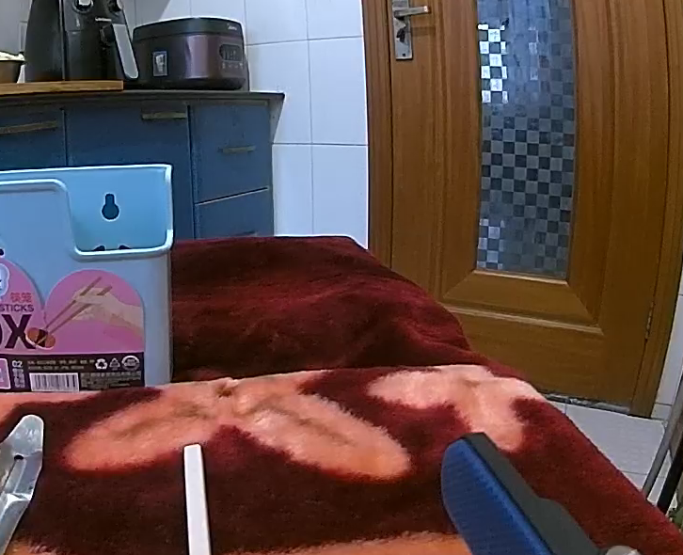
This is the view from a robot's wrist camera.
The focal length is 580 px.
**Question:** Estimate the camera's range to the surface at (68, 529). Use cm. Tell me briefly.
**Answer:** The depth is 16.5 cm.

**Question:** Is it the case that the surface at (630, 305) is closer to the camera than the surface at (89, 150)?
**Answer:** No.

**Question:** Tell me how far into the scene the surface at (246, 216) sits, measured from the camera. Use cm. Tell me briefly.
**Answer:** Somewhere near 154.3 cm.

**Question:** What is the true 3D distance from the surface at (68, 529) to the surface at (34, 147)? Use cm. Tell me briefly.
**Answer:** Somewhere around 86.9 cm.

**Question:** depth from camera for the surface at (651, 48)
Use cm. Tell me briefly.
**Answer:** That's 119.1 cm.

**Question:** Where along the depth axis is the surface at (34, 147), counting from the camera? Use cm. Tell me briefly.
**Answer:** About 85.8 cm.

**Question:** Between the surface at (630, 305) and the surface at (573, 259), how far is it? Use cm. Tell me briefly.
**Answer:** Roughly 19.8 cm in a straight line.

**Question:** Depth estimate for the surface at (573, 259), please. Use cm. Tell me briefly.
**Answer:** The depth is 140.9 cm.

